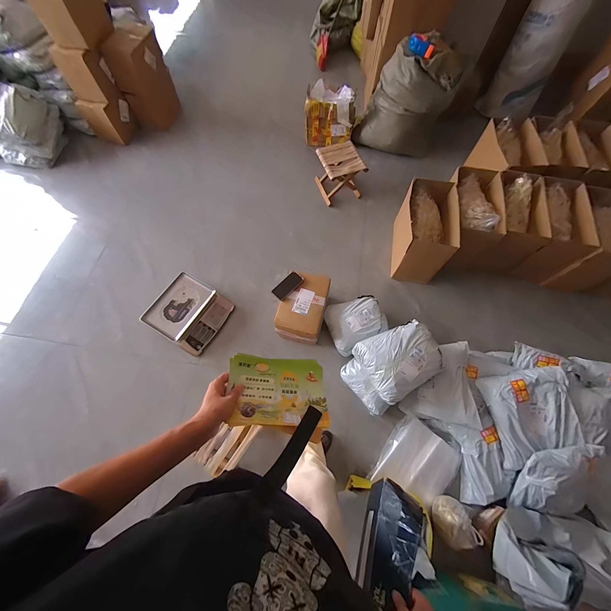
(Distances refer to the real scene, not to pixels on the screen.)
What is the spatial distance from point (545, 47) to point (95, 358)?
10.255ft

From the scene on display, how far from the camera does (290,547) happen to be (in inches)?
10.25

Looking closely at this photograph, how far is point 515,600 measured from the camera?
87.6 centimetres

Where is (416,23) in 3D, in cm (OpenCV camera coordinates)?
(61.1, -155.5, 146.9)

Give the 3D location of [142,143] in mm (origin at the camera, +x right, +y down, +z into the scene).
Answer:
(-1062, -1060, 1737)

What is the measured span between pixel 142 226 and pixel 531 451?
7.150 ft

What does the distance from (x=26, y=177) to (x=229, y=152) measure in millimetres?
1433

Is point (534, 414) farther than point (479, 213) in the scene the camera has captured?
No

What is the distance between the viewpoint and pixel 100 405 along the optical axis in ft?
4.444

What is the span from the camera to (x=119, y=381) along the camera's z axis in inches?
53.89

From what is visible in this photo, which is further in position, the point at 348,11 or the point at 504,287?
the point at 348,11

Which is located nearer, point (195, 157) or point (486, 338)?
point (486, 338)

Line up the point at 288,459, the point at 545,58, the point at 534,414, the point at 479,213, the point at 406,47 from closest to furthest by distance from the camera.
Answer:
the point at 288,459 < the point at 534,414 < the point at 479,213 < the point at 406,47 < the point at 545,58

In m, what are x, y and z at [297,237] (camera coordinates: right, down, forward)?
(-0.049, -0.436, 1.703)

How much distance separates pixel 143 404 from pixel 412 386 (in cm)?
130.9

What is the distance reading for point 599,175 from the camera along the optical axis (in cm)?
135.1

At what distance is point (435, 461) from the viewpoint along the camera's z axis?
1142 millimetres

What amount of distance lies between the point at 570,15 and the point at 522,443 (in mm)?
2367

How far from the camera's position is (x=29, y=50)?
1.375 metres

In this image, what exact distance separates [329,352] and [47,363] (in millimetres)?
1464

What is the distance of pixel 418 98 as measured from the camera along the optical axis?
149.7cm

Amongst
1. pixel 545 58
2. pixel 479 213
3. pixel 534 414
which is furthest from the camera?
pixel 545 58

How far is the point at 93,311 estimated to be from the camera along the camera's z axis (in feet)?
4.794
